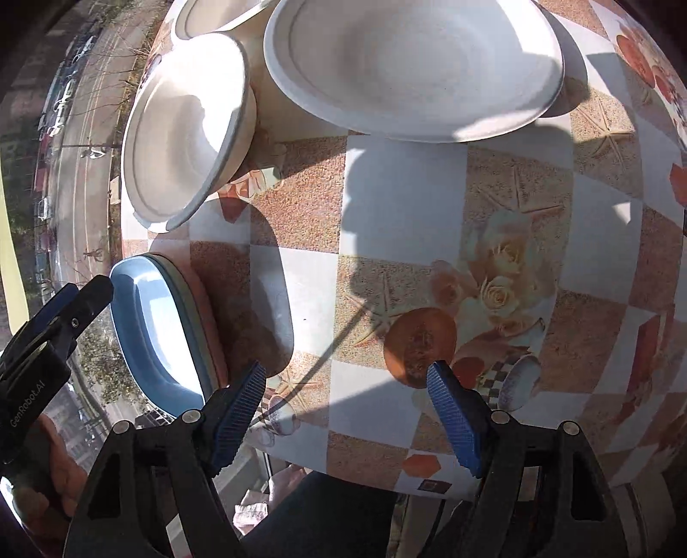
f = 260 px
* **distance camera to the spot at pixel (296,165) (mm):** 157
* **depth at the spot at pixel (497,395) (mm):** 147
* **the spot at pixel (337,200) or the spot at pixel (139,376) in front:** spot at pixel (337,200)
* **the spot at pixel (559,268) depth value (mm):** 115
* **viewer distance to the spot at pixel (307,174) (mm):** 157
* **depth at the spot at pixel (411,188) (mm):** 138
